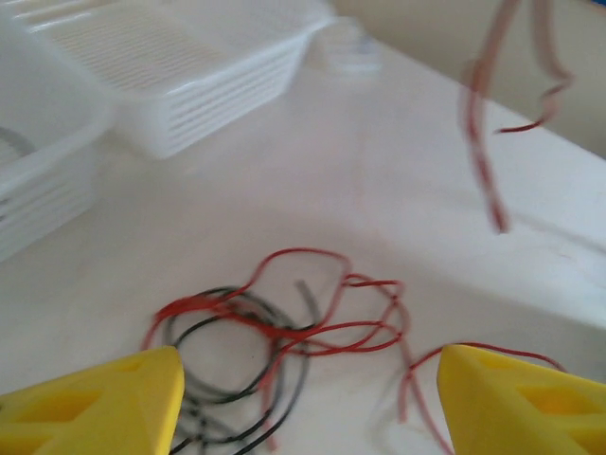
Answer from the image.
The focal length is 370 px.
[request] pointing at the white perforated basket at (53, 118): required horizontal and vertical move
[reply] left: 0.227 metres / up: 0.017 metres
